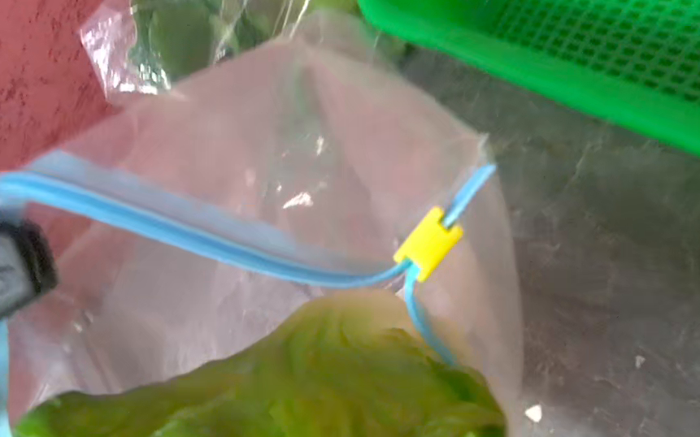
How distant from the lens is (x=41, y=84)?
23.60 inches

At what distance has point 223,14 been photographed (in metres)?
0.406

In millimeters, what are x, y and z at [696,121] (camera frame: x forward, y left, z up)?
(214, -128, 32)

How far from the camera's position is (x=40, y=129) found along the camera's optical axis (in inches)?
23.99

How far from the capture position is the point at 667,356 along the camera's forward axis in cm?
27.1

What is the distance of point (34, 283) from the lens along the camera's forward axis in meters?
0.120

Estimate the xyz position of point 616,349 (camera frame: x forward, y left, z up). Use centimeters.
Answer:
(28.7, -14.1, -6.6)

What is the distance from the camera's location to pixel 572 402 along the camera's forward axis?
0.289 m

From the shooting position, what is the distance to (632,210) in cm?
31.1

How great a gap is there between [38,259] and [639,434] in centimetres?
27.4

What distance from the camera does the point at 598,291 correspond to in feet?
1.001

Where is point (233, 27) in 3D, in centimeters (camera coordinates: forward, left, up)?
(40.3, 8.2, 12.1)

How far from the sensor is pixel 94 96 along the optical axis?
2.088 feet
